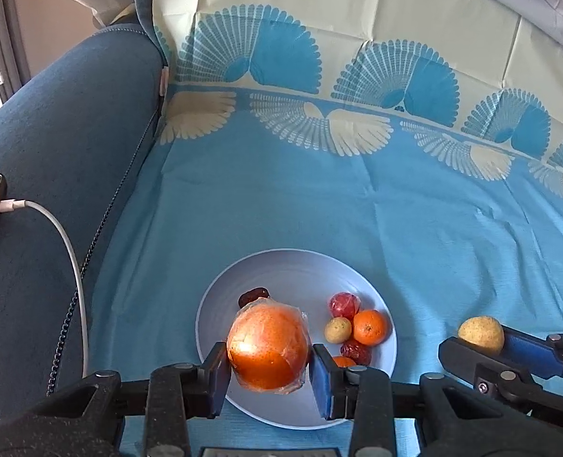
The segment joining the surface at (74, 105) and the surface at (491, 413) has a length of 0.451m.
The range from the camera to the surface at (185, 100) is 0.603m.
The distance from the camera to the surface at (74, 105) is 0.349m.
Between the surface at (206, 373) and the surface at (491, 413), the one closer to the camera is the surface at (491, 413).
In this image, the depth of the surface at (400, 243) is roughly 0.460m.
The scene depth at the surface at (558, 113) is 0.636m.
